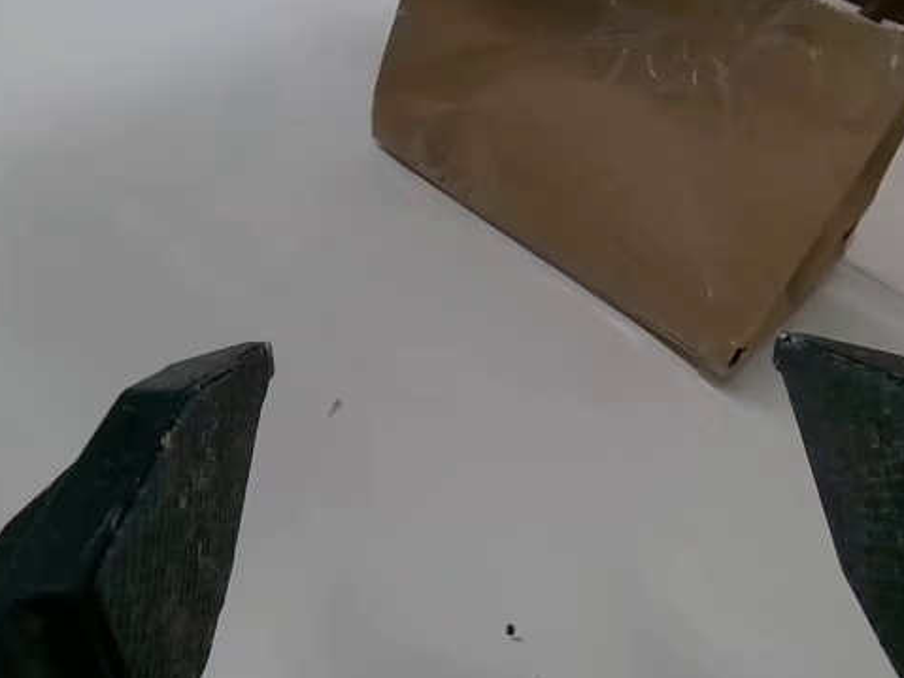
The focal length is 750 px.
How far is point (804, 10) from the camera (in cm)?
23.3
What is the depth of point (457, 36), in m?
0.309
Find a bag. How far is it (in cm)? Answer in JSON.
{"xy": [680, 127], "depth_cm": 26.4}
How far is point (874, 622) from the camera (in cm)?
8.0
